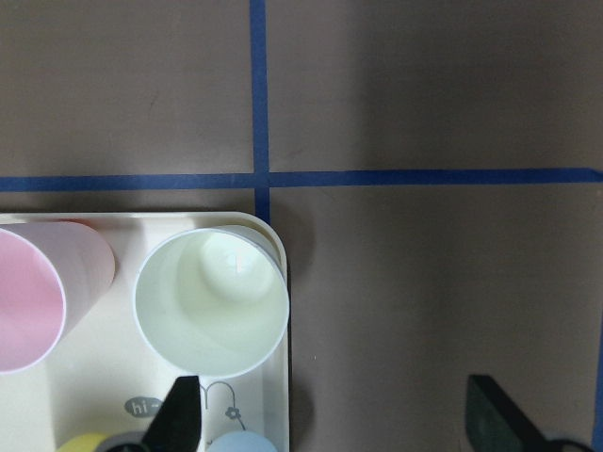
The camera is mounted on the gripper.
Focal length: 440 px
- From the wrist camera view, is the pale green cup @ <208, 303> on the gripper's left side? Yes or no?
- Yes
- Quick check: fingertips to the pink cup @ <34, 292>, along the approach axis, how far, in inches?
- 5 inches
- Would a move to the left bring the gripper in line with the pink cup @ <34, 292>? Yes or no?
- Yes
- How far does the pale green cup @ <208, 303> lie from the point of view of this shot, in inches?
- 12 inches
